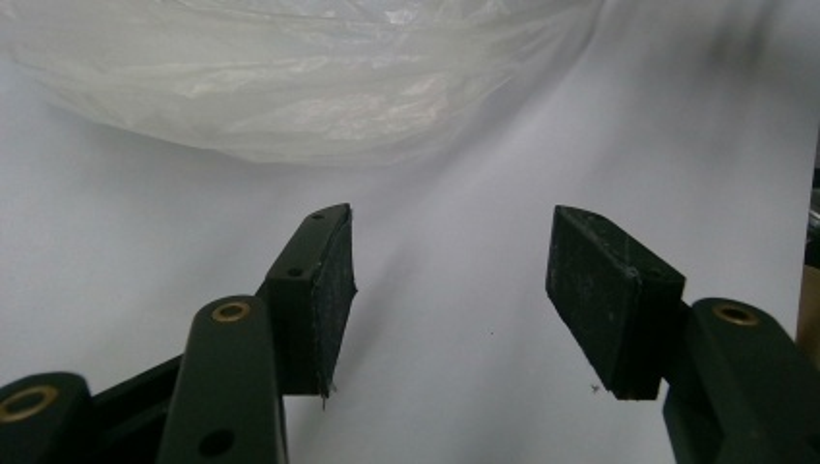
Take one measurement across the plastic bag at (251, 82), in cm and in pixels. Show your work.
Actual size ~ 20.9 cm
Endpoints: (39, 82), (530, 82)
Size in pixels = 530 - 39 = 491 px
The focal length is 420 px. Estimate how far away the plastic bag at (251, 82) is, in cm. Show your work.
Distance from the camera = focal length * actual size / size in pixels = 420 * 20.9 / 491 = 17.9 cm
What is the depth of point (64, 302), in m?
0.130
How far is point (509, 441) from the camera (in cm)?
14.3
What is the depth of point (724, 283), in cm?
19.0
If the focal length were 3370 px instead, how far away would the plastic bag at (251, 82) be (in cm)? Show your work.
Distance from the camera = focal length * actual size / size in pixels = 3370 * 20.9 / 491 = 143.4 cm
